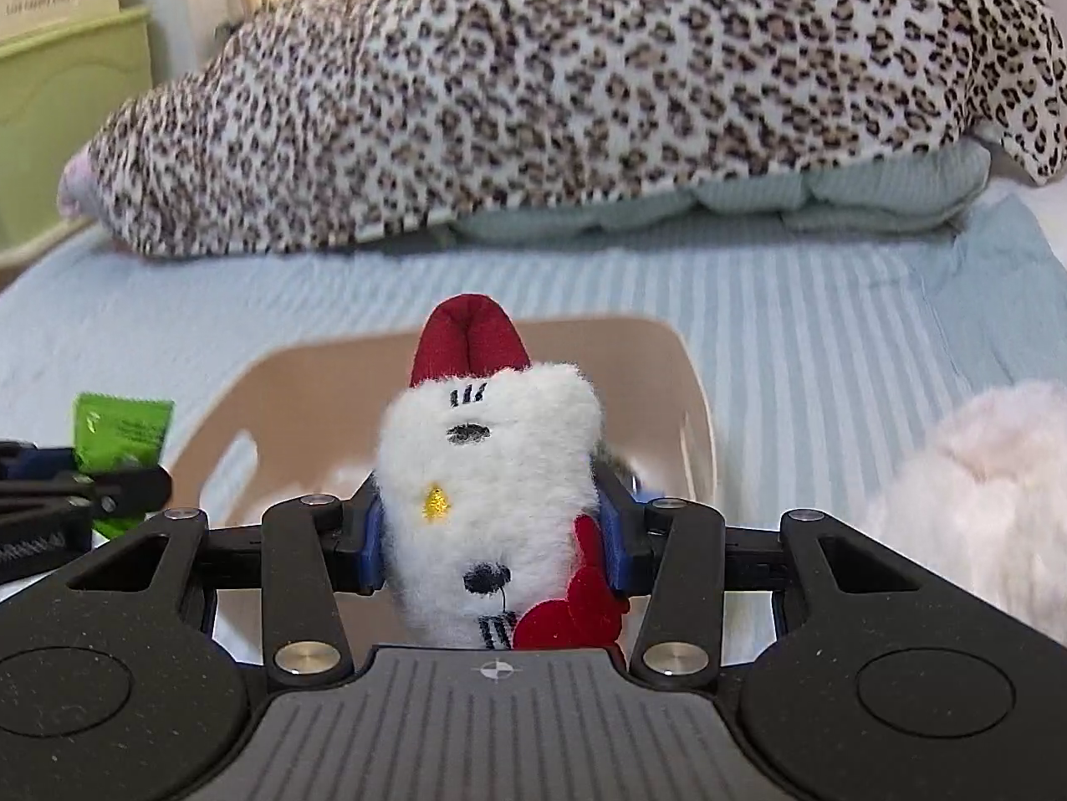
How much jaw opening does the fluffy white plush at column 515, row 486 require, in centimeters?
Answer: Probably around 3.7 cm.
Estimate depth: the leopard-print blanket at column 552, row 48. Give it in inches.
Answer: The depth is 24.9 in.
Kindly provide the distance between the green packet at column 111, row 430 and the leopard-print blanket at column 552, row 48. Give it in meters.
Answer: The distance is about 0.585 m.
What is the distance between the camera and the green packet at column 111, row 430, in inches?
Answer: 8.4 in.
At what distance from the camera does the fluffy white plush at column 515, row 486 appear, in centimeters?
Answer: 10.7 cm.
